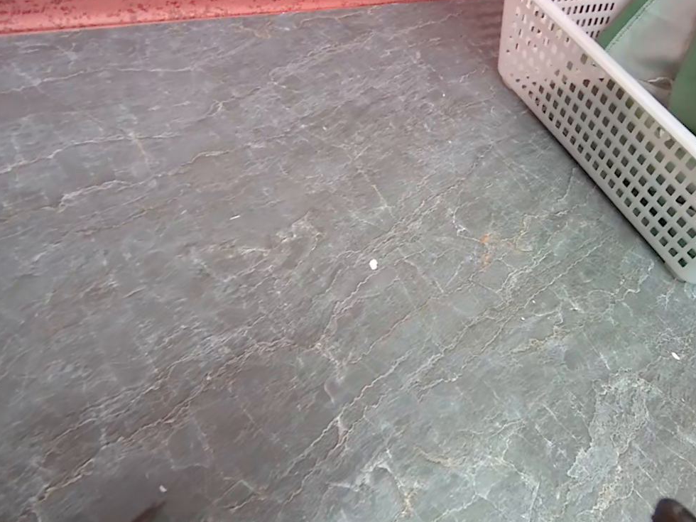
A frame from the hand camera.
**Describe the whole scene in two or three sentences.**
A mostly bare grey surface with pale, marble-like veins fills the view, with a few small white specks scattered on it. A white perforated basket holding something green and whitish is partly visible at the upper right. A reddish strip runs along the top left edge, and small dark shapes show at the bottom edge.

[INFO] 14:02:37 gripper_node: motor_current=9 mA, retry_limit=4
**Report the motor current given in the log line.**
9 mA

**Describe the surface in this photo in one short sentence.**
It is a grey, stone-look surface with pale, marble-like veins.

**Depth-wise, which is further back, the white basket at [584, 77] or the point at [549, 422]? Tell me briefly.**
The white basket at [584, 77], I'd say.

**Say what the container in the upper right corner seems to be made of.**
White plastic

